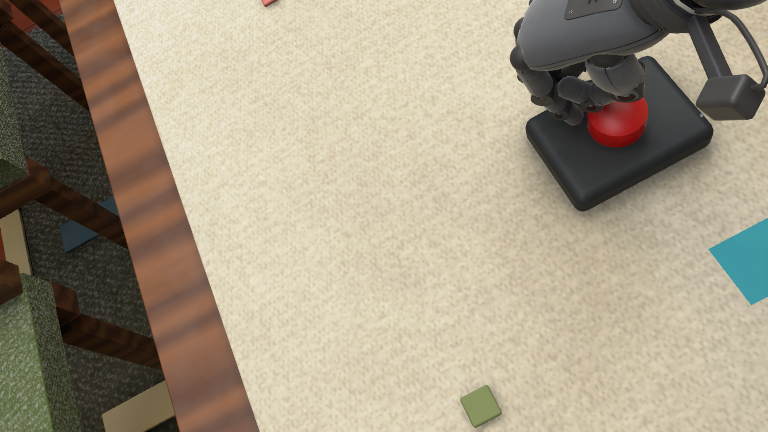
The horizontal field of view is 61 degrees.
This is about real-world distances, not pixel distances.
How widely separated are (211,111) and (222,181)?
0.278ft

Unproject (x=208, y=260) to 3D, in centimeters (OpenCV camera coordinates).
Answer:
(-16.2, 4.1, 60.3)

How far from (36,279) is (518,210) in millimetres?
820

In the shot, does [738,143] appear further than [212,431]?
No

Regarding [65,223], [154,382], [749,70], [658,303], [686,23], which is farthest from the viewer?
[65,223]

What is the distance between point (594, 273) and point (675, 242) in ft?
0.212

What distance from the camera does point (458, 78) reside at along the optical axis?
0.605 metres

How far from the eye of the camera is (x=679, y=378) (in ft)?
1.516

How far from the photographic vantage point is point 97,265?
156.0 cm

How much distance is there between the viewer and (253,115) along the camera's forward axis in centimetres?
65.2

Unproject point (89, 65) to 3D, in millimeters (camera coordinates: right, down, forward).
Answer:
(-340, -174, 754)

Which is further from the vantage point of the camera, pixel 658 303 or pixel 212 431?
pixel 212 431

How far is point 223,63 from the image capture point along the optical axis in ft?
2.261

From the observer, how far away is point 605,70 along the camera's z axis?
1.408ft

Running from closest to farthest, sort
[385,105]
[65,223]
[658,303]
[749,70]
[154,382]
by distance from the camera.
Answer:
[658,303] → [749,70] → [385,105] → [154,382] → [65,223]

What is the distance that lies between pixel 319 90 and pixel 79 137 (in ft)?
4.339

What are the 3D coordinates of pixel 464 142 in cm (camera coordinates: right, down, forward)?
(7.1, -6.5, 57.8)

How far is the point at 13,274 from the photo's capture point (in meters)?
0.984

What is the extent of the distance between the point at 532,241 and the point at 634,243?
77 millimetres

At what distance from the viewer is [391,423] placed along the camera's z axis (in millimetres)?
504

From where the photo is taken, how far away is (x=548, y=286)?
511 mm

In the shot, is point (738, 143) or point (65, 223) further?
point (65, 223)

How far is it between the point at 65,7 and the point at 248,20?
270mm
